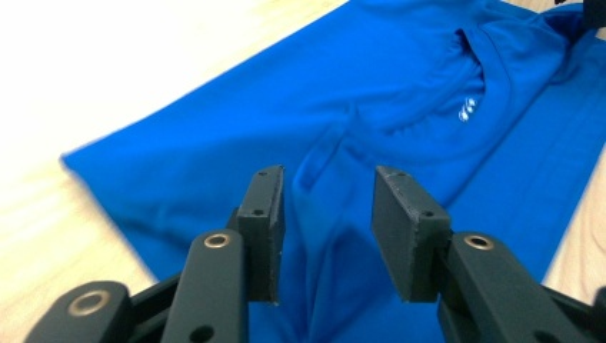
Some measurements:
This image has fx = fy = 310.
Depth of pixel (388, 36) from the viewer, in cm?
23.8 cm
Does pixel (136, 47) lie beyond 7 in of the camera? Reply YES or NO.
YES
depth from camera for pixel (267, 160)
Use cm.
16.5 cm
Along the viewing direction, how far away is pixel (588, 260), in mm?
143 mm
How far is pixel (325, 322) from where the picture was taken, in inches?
4.0 in
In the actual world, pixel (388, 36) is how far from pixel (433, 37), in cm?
3.5 cm
